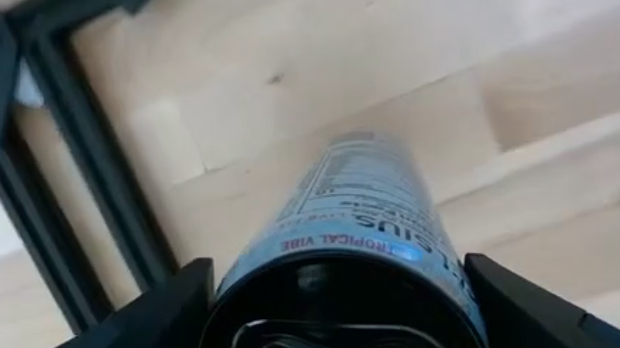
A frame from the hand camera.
<question>Is the surface at (102,281) further back in the scene than the surface at (125,321)? Format: JSON</question>
<answer>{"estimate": true}</answer>
<question>Is it the case that the surface at (591,25) is closer to the camera than the surface at (320,318)? Format: JSON</question>
<answer>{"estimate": false}</answer>
<question>How far is the surface at (125,321) located from the surface at (124,40)? Measure in m. Format: JSON</question>
<answer>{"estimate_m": 0.216}</answer>
